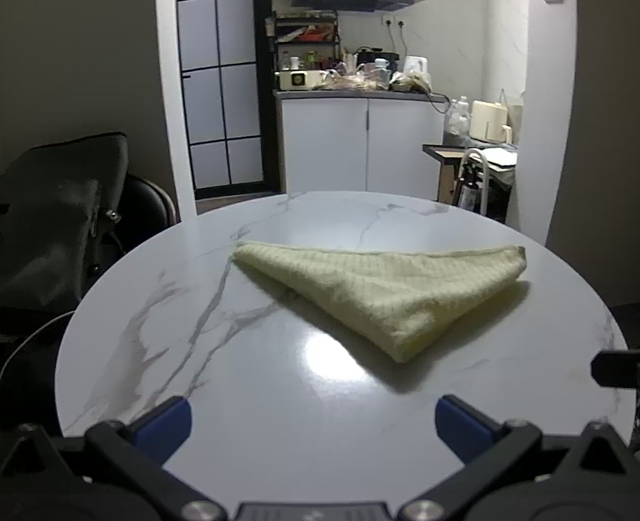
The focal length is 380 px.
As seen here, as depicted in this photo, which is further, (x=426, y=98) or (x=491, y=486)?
(x=426, y=98)

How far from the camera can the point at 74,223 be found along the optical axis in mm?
627

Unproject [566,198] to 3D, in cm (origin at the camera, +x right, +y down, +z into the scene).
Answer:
(82.8, -23.8, 107.7)

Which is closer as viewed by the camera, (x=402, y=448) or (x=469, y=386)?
(x=402, y=448)

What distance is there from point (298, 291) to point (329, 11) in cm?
240.8

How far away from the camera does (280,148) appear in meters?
2.31

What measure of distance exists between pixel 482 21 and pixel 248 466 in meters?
3.09

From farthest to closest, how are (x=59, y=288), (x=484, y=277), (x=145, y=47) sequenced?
(x=145, y=47)
(x=59, y=288)
(x=484, y=277)

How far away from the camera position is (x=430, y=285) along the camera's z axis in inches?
12.87

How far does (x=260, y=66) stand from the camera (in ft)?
7.45

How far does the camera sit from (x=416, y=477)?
0.18 metres

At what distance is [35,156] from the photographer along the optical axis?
657mm

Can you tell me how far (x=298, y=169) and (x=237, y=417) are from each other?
2.03m

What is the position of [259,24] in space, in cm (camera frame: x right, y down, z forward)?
(-38.0, -156.4, 212.7)

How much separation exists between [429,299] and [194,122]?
2504 mm

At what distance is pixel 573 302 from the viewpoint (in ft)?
1.11

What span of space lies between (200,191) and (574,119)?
235.5 centimetres

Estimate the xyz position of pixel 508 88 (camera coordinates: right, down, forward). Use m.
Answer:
(1.279, -1.223, 2.194)

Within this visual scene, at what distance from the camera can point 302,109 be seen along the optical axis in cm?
198.3

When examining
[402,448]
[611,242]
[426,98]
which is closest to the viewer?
[402,448]

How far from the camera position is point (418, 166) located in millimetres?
2248

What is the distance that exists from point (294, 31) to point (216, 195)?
128.1 centimetres
